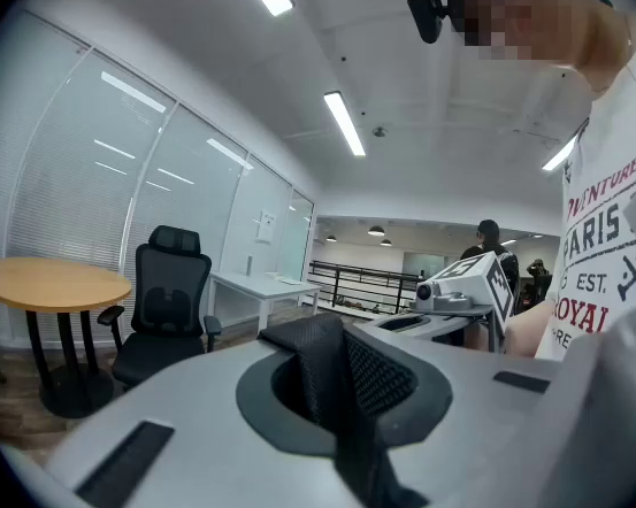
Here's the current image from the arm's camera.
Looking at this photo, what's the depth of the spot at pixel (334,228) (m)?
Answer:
4.88
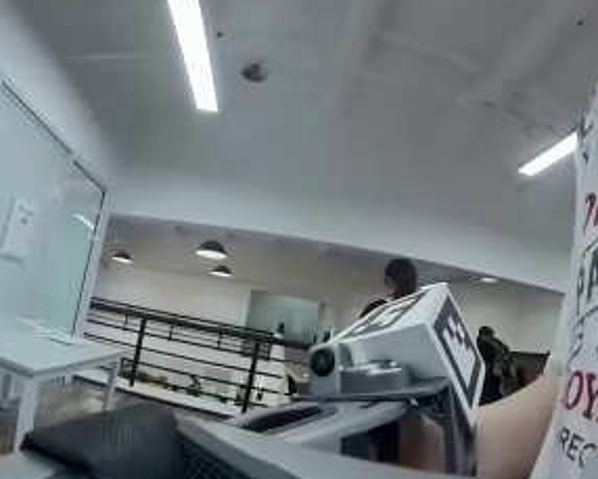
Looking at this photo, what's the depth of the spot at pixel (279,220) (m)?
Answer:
3.53
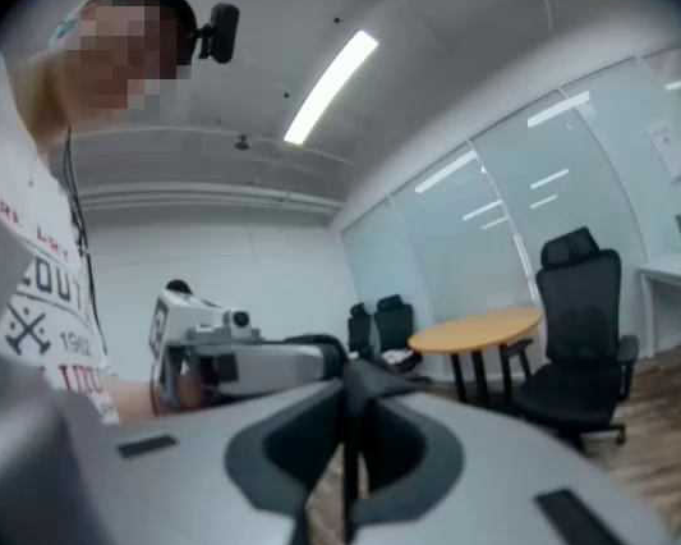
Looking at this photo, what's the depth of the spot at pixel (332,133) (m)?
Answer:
2.52
